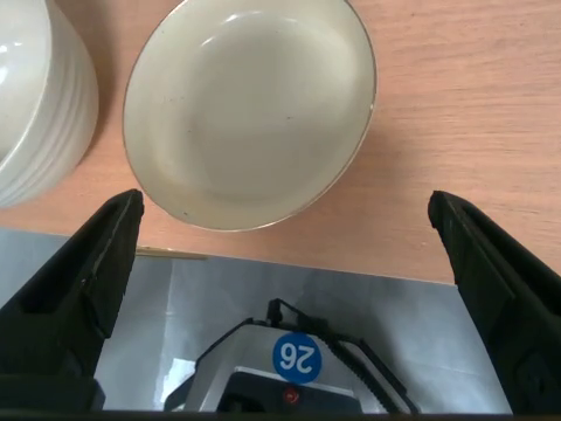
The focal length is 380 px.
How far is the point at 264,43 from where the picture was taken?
231 mm

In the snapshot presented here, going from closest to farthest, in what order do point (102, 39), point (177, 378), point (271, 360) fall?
point (102, 39) → point (271, 360) → point (177, 378)

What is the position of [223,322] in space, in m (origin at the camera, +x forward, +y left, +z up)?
(1.029, 0.155, -0.304)

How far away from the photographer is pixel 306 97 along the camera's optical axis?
0.700ft

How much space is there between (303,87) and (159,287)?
948mm

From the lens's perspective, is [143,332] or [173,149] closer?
[173,149]

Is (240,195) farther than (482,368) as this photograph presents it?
No

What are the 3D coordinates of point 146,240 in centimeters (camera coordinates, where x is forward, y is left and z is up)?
(23.4, 8.4, -1.9)

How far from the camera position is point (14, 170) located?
190mm

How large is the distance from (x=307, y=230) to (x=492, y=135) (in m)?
0.103

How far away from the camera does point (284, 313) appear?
2.755ft

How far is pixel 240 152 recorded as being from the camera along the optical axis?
222mm

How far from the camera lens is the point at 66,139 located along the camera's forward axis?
0.691ft

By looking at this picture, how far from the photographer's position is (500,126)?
7.57 inches

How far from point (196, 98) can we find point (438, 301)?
31.41 inches

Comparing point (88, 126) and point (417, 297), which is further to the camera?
point (417, 297)

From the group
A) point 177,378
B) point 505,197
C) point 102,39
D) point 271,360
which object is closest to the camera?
point 505,197

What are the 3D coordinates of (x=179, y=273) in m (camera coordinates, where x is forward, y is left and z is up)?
(1.066, 0.287, -0.177)

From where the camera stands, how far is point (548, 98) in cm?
18.9

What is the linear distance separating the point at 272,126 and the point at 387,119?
6.3 centimetres

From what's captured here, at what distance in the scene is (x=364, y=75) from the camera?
199 millimetres

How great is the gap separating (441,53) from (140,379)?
1.116 metres

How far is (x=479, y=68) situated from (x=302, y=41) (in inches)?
3.77
